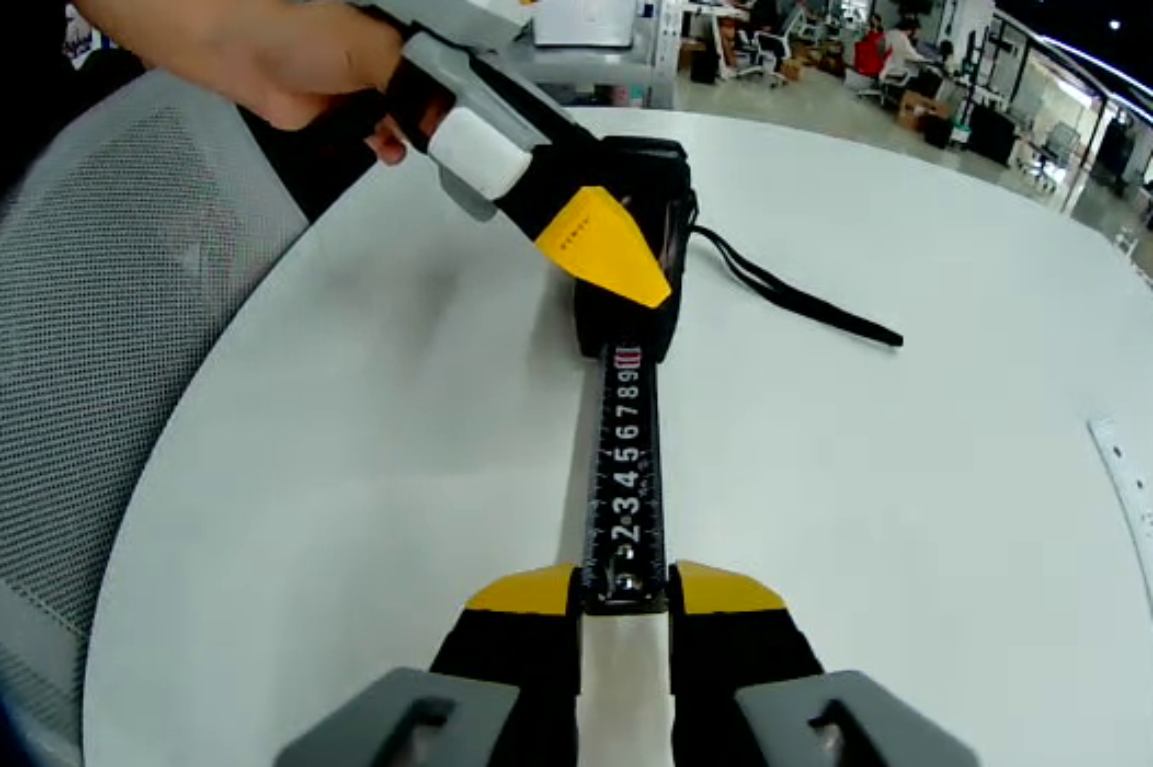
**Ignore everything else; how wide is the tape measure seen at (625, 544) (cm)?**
2.1 centimetres

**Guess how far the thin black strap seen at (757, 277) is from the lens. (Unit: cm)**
25.7 centimetres

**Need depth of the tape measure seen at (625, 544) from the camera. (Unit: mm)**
123 millimetres

